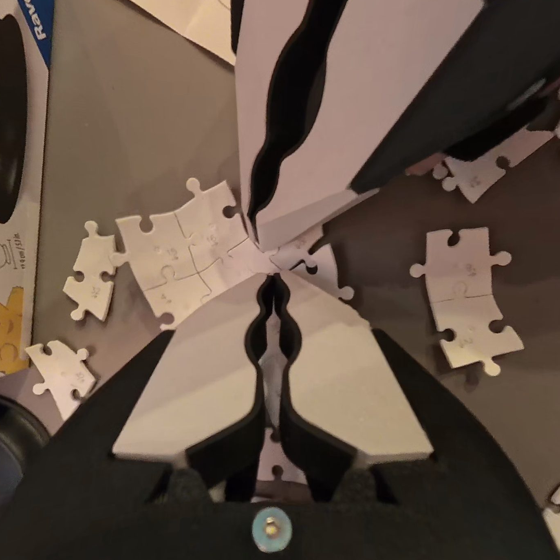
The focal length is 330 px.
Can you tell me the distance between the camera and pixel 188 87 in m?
0.153

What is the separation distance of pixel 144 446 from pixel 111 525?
1.6cm

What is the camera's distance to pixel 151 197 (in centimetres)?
15.5

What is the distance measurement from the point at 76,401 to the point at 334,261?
0.466 feet

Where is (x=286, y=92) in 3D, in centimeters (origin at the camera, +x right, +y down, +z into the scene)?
(0.1, -5.3, 9.9)

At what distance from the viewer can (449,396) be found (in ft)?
0.243

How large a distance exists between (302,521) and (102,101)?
184mm

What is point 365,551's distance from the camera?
1.74 inches

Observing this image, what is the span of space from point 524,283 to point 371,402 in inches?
4.25

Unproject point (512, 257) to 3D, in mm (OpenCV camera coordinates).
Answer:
(96, -9, 139)

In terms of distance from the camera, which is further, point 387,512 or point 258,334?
point 258,334

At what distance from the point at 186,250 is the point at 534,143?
0.150m

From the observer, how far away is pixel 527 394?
138 mm

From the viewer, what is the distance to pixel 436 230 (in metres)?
0.142

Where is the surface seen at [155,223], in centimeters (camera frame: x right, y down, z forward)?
(-5.6, -2.4, 14.8)

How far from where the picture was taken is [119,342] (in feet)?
0.515

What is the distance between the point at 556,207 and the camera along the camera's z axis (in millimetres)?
137

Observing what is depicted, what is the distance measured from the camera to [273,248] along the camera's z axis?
135 millimetres
